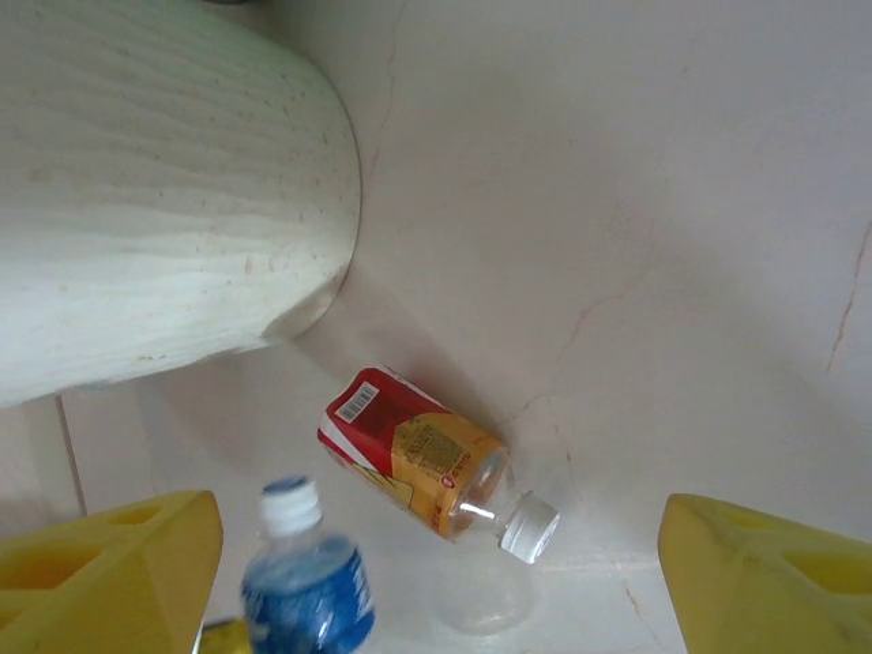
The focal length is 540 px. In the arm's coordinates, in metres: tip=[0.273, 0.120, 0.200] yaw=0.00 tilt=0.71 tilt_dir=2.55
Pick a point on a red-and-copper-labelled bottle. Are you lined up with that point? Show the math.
Red-and-copper-labelled bottle: at (416, 470)
Where the gripper would land if lowered straight down: (675, 369)
Offset right in the image ≈ -0.108 m
Offset up in the image ≈ -0.056 m
Image right, in the arm's axes = (cos(yaw), sin(yaw)) = (cos(0.00), sin(0.00)) = (1.000, 0.000)
Image up, in the arm's axes = (-sin(yaw), cos(yaw)) = (0.000, 1.000)
Move = offset right · image right + offset up · image up = -0.108 · (1.000, 0.000) + (-0.056) · (0.000, 1.000) = (-0.108, -0.056) m
New position = tip + move = (0.273, 0.120) + (-0.108, -0.056) = (0.165, 0.064) m
Distance to move = √((-0.108)² + (-0.056)²) = 0.122 m
Lined up (within 0.02 m)? 0.122 ≥ 0.02, so no
